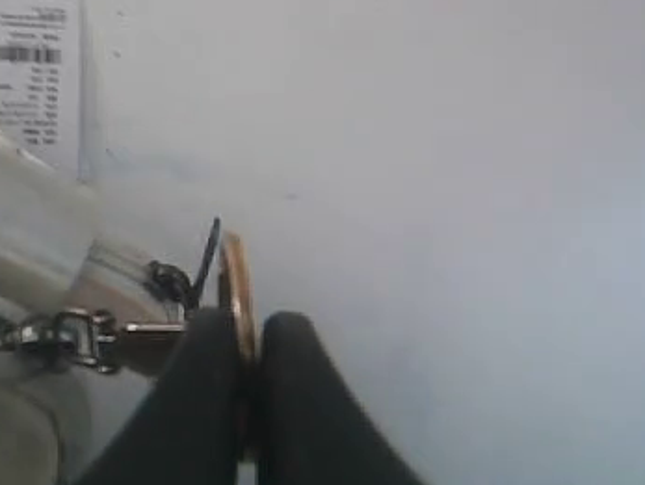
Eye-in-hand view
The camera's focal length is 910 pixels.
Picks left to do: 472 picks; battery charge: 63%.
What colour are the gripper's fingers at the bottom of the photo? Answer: Black
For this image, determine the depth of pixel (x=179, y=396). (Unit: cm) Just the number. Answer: 9.4
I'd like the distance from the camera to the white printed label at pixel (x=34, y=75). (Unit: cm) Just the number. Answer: 40.5
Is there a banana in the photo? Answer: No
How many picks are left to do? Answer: 472 picks
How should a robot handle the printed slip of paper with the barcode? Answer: Pinch it gently by an edge so that it doesn't crease or tear.
